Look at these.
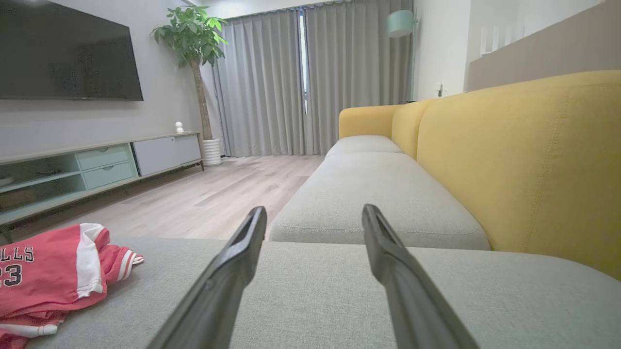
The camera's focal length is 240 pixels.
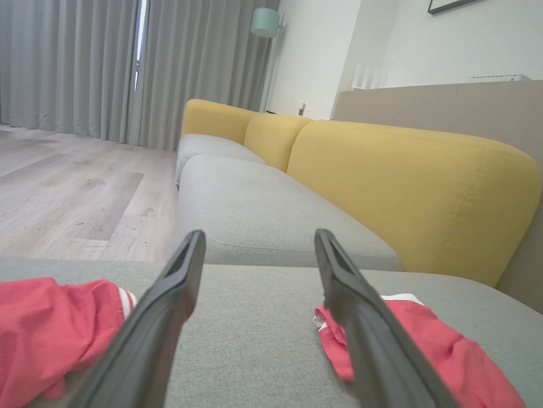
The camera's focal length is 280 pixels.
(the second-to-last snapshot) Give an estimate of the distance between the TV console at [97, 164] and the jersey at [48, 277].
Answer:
Roughly 2.03 m.
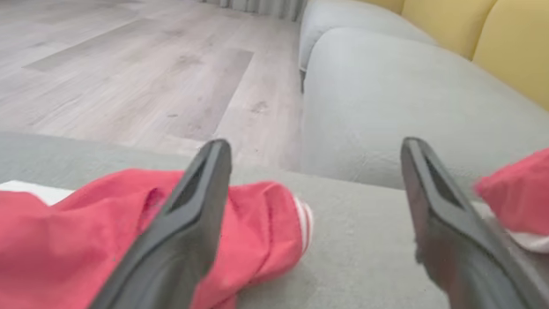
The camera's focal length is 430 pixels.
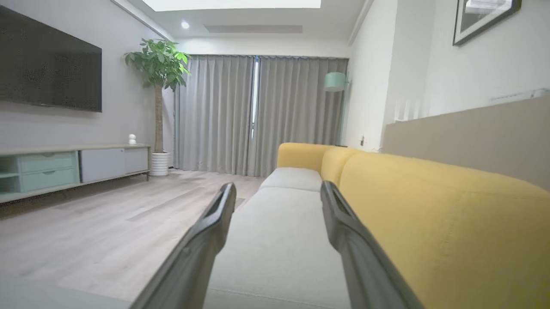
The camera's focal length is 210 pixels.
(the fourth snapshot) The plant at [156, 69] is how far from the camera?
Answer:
It's roughly 2.88 m from the lens.
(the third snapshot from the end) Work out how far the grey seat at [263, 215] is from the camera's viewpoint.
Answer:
I'd say 0.71 m.
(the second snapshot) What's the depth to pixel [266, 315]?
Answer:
Its depth is about 0.31 m.
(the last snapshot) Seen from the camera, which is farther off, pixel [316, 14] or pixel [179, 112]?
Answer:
Pixel [179, 112] is more distant.
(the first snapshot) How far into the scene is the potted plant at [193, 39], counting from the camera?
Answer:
Close to 2.82 m.
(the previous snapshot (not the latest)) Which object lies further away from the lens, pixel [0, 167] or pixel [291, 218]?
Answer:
Looks like pixel [0, 167].
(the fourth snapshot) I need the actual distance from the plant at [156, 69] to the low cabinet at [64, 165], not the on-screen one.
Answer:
Straight line: 1.75 m.
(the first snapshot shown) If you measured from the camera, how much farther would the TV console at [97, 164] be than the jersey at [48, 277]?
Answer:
The TV console at [97, 164] is 1.52 m farther back.
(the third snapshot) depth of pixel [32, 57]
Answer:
Estimated at 1.65 m.
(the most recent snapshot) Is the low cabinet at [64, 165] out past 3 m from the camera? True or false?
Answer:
False
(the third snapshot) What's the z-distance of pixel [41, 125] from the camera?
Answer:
It's about 1.21 m away.
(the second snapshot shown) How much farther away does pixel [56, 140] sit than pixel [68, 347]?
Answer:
My estimate is 2.42 m.
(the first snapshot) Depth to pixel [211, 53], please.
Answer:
Approximately 2.89 m.
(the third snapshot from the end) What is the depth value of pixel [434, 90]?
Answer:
1.19 m.
